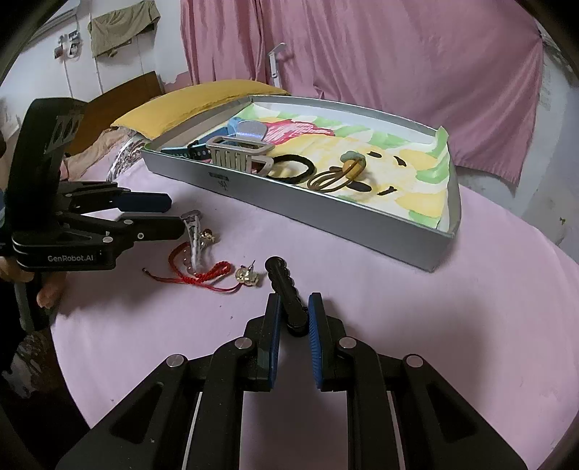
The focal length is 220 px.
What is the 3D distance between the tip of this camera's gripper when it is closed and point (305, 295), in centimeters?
1.0

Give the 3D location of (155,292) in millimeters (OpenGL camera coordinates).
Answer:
(-100, -36, -139)

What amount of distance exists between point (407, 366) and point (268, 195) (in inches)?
5.59

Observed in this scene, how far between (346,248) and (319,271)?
0.090 feet

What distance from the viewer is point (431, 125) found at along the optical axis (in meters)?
0.897

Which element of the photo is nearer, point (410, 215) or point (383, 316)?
point (383, 316)

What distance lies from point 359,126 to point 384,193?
0.589 ft

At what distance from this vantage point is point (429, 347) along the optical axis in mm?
106

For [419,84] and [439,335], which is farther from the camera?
[419,84]

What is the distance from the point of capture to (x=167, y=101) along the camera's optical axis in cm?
54.5

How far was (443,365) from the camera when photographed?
0.096 metres

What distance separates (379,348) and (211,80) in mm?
2098

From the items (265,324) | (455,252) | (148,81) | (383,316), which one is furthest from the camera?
(148,81)

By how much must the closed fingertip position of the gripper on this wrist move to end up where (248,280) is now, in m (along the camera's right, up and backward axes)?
(-0.028, 0.013, -0.009)

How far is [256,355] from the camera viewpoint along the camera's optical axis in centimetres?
7.4

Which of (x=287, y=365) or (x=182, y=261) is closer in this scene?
(x=287, y=365)

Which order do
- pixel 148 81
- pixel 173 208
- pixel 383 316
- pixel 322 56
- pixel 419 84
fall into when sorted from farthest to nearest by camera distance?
pixel 148 81 > pixel 322 56 > pixel 419 84 > pixel 173 208 > pixel 383 316

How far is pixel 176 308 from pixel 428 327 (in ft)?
0.540

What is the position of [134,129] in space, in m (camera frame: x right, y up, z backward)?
(-0.470, 0.341, -0.478)

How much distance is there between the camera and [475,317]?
11.2cm

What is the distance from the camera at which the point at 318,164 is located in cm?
22.3

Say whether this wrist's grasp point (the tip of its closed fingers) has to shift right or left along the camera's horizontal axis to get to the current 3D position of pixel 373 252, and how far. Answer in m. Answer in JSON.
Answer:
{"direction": "right", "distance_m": 0.058}

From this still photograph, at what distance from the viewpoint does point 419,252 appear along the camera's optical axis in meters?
0.129

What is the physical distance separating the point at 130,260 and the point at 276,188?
5.60 inches

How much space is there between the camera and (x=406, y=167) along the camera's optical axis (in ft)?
0.730

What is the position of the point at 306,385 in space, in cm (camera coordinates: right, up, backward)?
(0.8, -7.5, -10.1)

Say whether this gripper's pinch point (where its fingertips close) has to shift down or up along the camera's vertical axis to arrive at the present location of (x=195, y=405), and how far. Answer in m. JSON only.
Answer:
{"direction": "down", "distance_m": 0.021}
